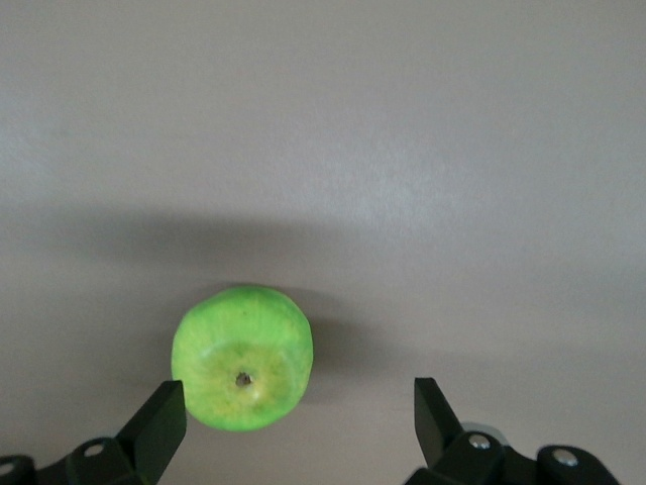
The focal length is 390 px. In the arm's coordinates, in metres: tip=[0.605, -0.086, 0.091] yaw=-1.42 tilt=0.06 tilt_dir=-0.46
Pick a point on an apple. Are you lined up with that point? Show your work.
Apple: at (243, 351)
Going straight down, the gripper lands at: (301, 349)
Offset right in the picture: about -0.029 m
Offset up in the picture: about 0.004 m
Picture right, in the arm's axes = (cos(yaw), sin(yaw)) = (cos(-1.42), sin(-1.42)) = (0.150, -0.989)
Picture up, in the arm's axes = (-sin(yaw), cos(yaw)) = (0.989, 0.150)
Move = offset right * picture right + offset up * picture up = -0.029 * (0.150, -0.989) + 0.004 * (0.989, 0.150) = (0.000, 0.029) m
New position = tip + move = (0.605, -0.086) + (0.000, 0.029) = (0.605, -0.057) m
Distance to move = sqrt(0.000^2 + 0.029^2) = 0.029 m
Lined up (within 0.02 m)? 0.029 >= 0.02, so no
